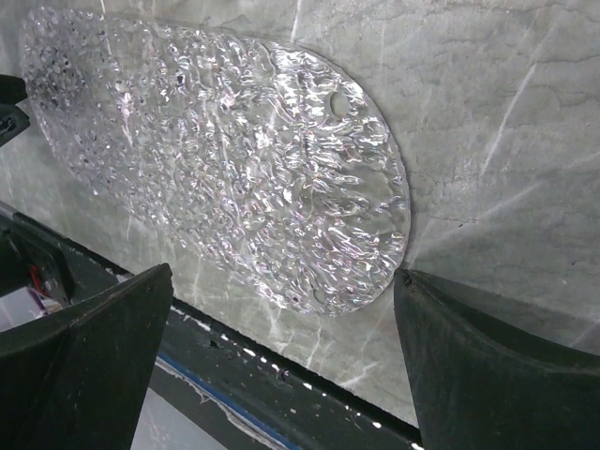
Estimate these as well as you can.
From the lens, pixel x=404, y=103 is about 12.6 cm away.
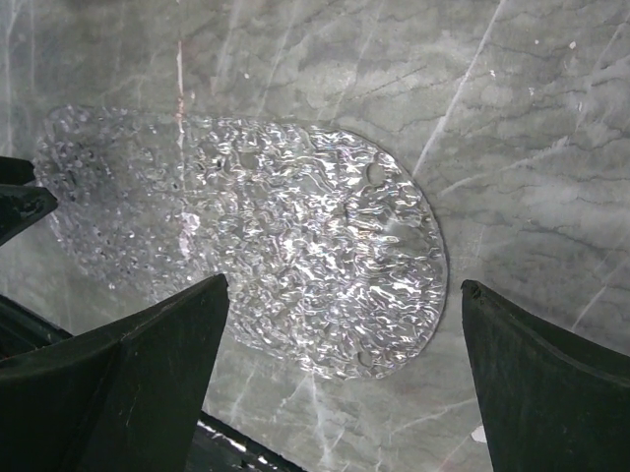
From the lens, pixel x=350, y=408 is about 20.8 cm away.
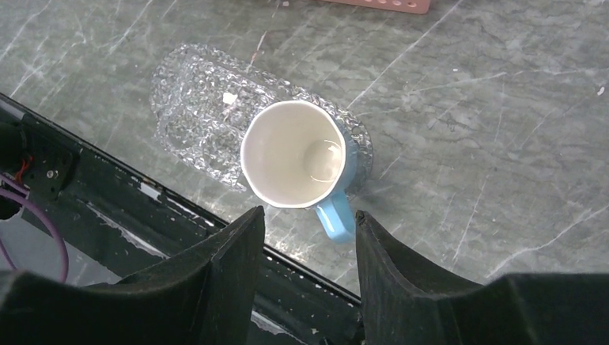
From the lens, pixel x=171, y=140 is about 32.9 cm away.
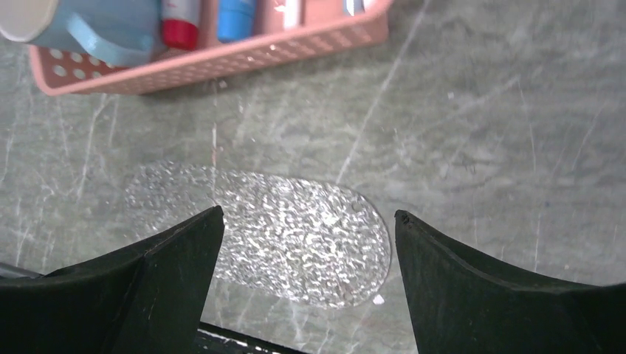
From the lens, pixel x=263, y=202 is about 30.6 cm away.
